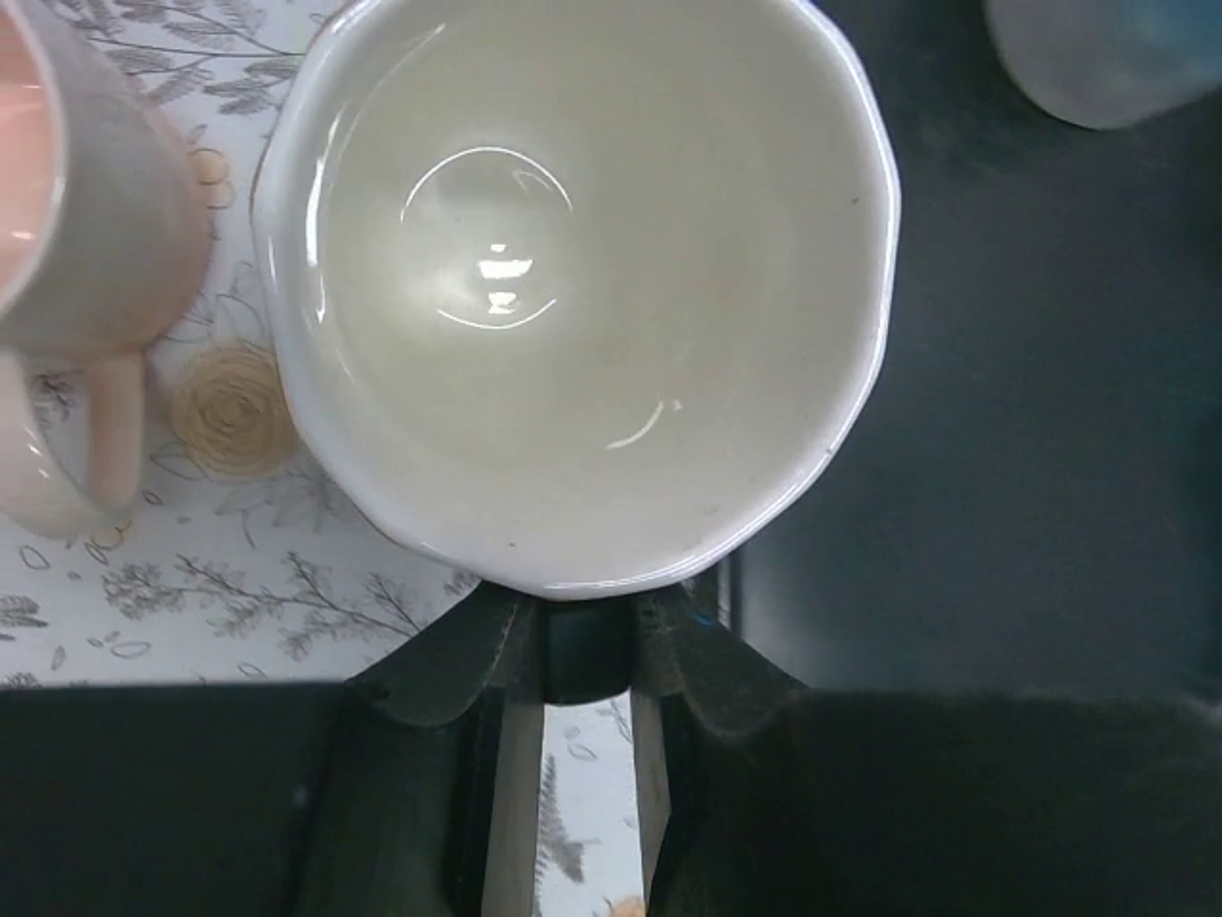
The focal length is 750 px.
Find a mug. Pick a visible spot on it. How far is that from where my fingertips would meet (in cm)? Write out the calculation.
Where the fingertips would meet: at (589, 556), depth ≈ 14.9 cm
Mug: at (104, 209), depth ≈ 15.1 cm
Ahead = object depth - fingertip depth = 15.1 - 14.9 = 0.2 cm
Right of the fingertips ≈ -9.9 cm
Down from the fingertips ≈ -7.0 cm
Distance = √(ahead² + right² + down²) = √(0.2² + (-9.9)² + (-7.0)²) = 12.1 cm
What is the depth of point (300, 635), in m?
0.237
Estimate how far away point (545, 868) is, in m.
0.259
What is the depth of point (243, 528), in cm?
23.0
